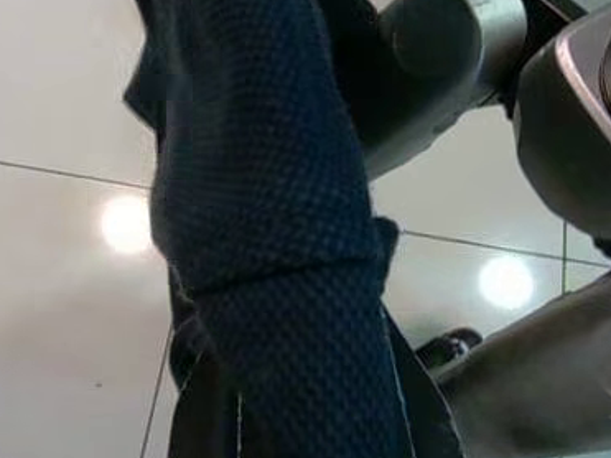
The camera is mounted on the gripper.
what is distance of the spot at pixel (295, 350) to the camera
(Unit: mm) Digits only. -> 65
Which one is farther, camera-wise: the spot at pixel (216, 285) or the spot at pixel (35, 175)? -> spot at pixel (35, 175)
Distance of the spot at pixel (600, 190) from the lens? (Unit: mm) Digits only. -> 332
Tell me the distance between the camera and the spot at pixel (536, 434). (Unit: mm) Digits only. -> 459
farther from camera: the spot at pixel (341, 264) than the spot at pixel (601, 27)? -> no
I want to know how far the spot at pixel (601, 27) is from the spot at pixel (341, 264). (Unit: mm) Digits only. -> 305
